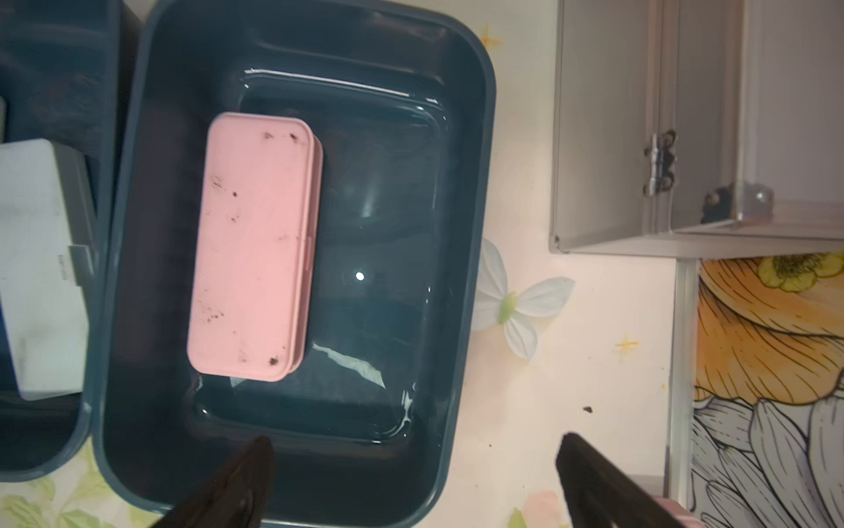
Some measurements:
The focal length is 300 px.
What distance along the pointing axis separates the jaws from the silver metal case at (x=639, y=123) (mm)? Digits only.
130
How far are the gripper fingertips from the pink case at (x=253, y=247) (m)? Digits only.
0.210
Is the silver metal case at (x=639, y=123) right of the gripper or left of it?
right
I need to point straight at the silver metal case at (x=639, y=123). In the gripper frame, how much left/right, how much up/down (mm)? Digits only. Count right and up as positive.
(130, 84)
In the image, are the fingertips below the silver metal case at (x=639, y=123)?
yes
